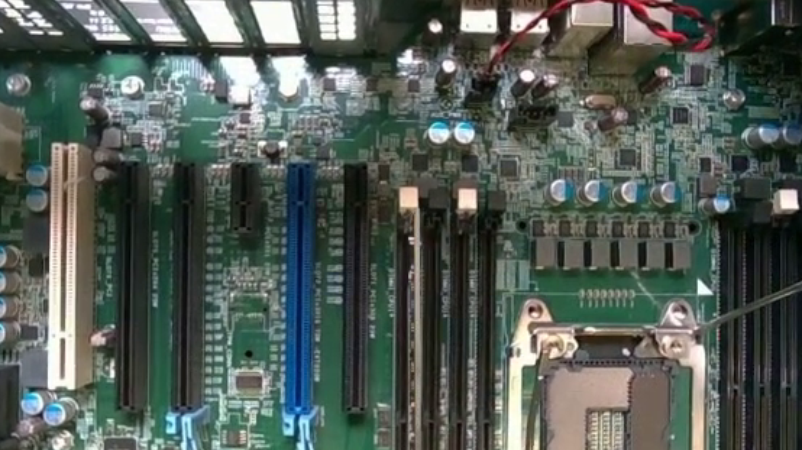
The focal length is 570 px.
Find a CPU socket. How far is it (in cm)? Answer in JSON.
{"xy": [607, 423], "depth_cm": 21.5}
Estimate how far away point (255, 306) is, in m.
0.213
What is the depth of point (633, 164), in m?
0.217
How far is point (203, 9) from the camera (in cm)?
18.3
